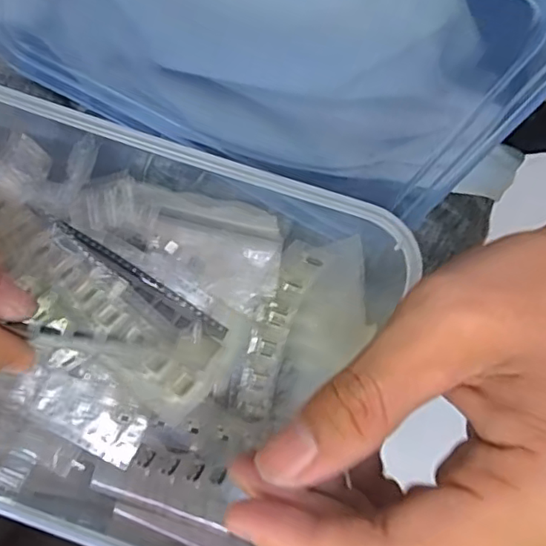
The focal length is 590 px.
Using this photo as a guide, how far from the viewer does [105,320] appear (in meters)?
0.249

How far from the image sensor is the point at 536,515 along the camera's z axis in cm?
13.2

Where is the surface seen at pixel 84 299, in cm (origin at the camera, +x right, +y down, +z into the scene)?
(-8.5, 1.2, 25.3)

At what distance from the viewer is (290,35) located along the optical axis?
0.275 meters

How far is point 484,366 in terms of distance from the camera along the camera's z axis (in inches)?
6.06

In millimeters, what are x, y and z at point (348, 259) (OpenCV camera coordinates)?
(32, -5, 271)

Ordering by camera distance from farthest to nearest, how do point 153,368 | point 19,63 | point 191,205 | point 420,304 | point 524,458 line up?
point 19,63 > point 191,205 > point 153,368 > point 420,304 > point 524,458

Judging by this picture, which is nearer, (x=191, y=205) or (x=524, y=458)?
(x=524, y=458)

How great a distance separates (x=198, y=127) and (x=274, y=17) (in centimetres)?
7.6

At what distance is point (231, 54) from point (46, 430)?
195mm

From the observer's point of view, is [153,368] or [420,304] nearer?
[420,304]

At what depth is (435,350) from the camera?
0.153 m

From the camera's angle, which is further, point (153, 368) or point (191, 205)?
point (191, 205)

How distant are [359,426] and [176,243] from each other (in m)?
0.163

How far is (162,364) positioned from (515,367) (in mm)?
138

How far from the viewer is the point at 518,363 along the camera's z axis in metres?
0.152

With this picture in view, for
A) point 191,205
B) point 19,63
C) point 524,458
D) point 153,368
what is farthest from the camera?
point 19,63

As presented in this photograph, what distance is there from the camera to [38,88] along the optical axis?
33.7cm

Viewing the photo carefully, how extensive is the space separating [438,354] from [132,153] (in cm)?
23.8

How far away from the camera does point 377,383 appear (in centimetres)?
15.3

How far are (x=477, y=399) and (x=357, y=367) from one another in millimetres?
29

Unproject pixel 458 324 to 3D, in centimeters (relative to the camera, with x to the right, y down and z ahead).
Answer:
(4.5, 1.3, 15.3)

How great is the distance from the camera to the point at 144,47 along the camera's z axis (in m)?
0.300
